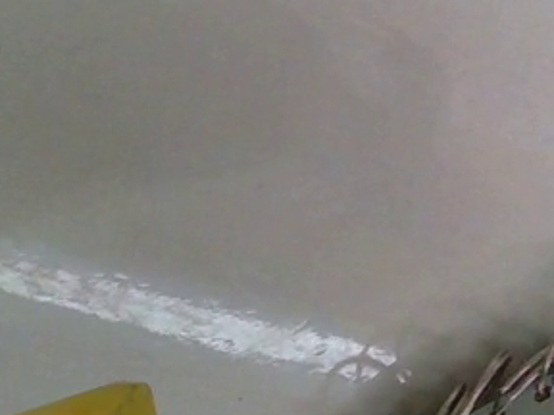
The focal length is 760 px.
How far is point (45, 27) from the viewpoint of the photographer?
11.3cm

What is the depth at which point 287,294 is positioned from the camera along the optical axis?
0.469 feet

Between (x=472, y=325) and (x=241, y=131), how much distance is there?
6.6 centimetres

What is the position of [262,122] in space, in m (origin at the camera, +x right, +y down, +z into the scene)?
(-0.002, -0.014, 0.128)

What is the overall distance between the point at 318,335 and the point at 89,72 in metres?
0.066

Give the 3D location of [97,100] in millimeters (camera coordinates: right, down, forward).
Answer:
(-28, -17, 120)

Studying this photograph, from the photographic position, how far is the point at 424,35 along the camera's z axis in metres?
0.128

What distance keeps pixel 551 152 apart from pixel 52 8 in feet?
0.310

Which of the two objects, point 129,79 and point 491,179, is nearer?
point 129,79

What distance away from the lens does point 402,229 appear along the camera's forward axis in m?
0.143

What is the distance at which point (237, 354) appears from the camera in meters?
0.146

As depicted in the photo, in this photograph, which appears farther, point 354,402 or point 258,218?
point 354,402

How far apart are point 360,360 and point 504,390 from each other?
0.031m

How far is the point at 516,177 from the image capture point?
0.475 feet

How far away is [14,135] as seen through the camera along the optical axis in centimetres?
11.9

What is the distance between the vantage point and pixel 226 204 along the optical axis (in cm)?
13.2

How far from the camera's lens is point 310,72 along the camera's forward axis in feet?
0.413

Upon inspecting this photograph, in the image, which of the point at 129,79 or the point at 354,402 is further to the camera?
the point at 354,402

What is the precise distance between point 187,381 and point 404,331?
0.142 ft

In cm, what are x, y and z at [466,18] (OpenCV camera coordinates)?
(3.3, -3.3, 12.8)

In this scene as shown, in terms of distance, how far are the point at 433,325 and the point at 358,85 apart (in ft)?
0.180
